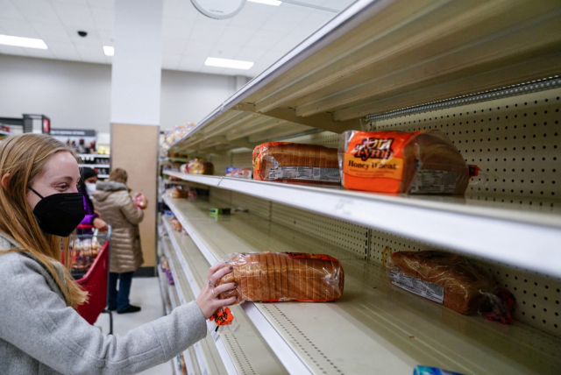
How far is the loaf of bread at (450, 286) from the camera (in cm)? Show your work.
Edges: (390, 256), (485, 297)
True size ≈ 31.6 cm
Size in the image = √((485 − 390)² + (297 − 256)²) = 103 px
Focal length ≈ 360 px
Depth = focal length × true size ÷ size in the image = 360 × 31.6 ÷ 103 = 110.4 cm
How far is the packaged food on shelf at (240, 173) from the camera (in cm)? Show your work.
Edges: (225, 171), (252, 173)
True size ≈ 16.2 cm
Size in the image = √((252 − 225)² + (173 − 171)²) = 27 px
Depth = focal length × true size ÷ size in the image = 360 × 16.2 ÷ 27 = 216.0 cm
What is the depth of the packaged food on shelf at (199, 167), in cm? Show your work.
Edges: (180, 166), (214, 168)
True size ≈ 34.7 cm
Size in the image = √((214 − 180)² + (168 − 166)²) = 34 px
Depth = focal length × true size ÷ size in the image = 360 × 34.7 ÷ 34 = 367.4 cm
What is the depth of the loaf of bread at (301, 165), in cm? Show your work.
Edges: (252, 160), (338, 164)
True size ≈ 33.7 cm
Size in the image = √((338 − 252)² + (164 − 160)²) = 86 px
Depth = focal length × true size ÷ size in the image = 360 × 33.7 ÷ 86 = 141.1 cm
